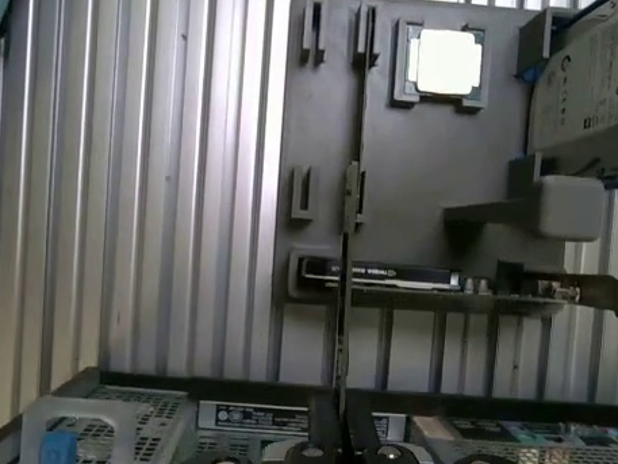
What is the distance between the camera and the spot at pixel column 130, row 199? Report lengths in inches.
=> 14.5 inches
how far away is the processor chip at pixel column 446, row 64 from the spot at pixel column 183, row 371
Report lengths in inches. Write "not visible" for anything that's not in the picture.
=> 11.0 inches
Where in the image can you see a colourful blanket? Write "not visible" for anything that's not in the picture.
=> not visible
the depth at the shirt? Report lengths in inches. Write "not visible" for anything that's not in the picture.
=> not visible
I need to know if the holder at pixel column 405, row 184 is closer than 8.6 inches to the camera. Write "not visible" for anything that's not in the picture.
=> No
